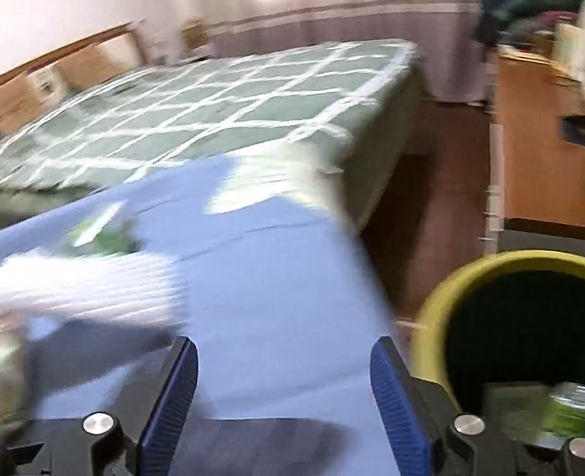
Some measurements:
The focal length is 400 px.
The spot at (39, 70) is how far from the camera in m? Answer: 2.08 meters
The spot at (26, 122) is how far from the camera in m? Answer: 1.88 meters
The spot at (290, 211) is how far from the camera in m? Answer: 0.35 meters
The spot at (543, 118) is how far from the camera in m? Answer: 0.88 meters
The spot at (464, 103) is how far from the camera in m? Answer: 2.63 meters
